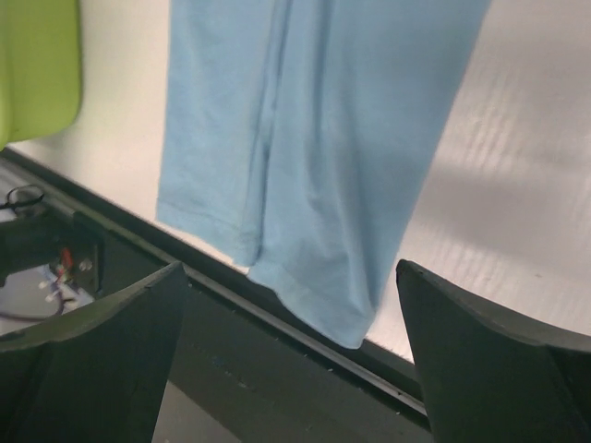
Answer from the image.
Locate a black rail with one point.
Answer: (277, 369)
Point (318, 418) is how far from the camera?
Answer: 27.7 cm
